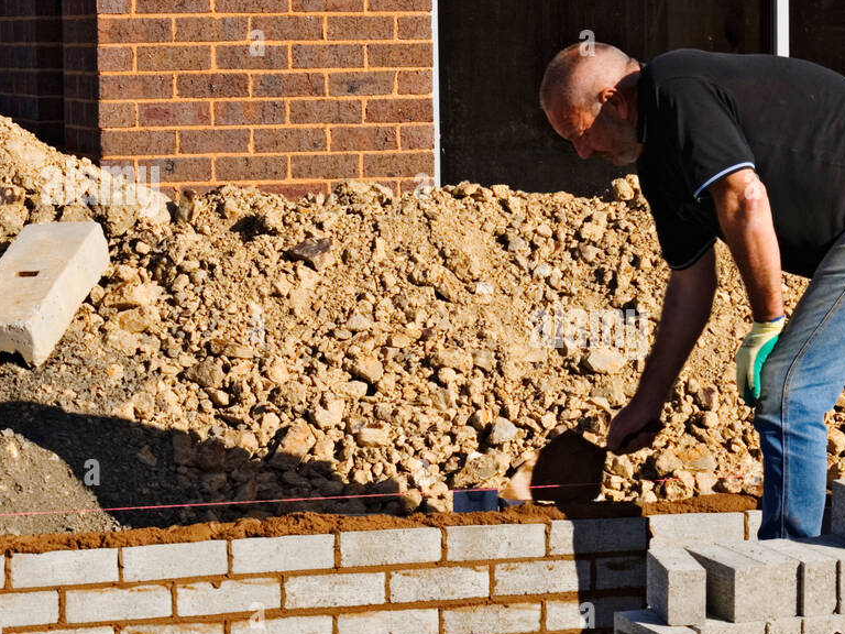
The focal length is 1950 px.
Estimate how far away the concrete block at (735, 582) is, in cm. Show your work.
Opposite edges: (700, 564), (797, 564)
Physical span ≈ 24.7 cm
Span in the image = 797 − 700 = 97 px
Distance = focal length × physical span / span in the image = 1950 × 24.7 / 97 = 496.5 cm
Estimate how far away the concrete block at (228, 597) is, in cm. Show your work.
Opposite edges: (175, 601), (280, 593)
Physical span ≈ 29.1 cm
Span in the image = √((280 − 175)² + (601 − 593)²) = 105 px
Distance = focal length × physical span / span in the image = 1950 × 29.1 / 105 = 540.4 cm
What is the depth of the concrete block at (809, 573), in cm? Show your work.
Opposite edges: (759, 540), (834, 612)
Physical span ≈ 26.7 cm
Span in the image = √((834 − 759)² + (612 − 540)²) = 104 px
Distance = focal length × physical span / span in the image = 1950 × 26.7 / 104 = 500.6 cm
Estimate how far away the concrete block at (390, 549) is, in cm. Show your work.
Opposite edges: (339, 549), (441, 543)
Physical span ≈ 28.4 cm
Span in the image = √((441 − 339)² + (549 − 543)²) = 102 px
Distance = focal length × physical span / span in the image = 1950 × 28.4 / 102 = 542.9 cm
